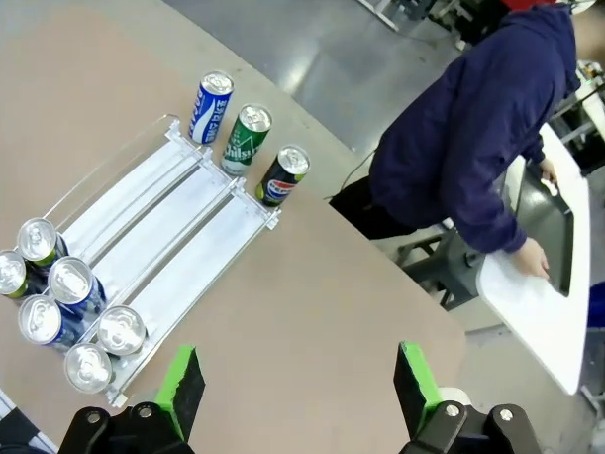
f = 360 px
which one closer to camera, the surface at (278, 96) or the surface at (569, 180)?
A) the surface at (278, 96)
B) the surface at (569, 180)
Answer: B
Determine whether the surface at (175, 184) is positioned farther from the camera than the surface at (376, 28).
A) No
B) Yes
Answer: A
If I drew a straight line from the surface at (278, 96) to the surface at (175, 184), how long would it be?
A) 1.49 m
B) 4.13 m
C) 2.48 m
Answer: A
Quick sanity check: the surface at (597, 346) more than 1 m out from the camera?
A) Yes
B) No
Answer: A
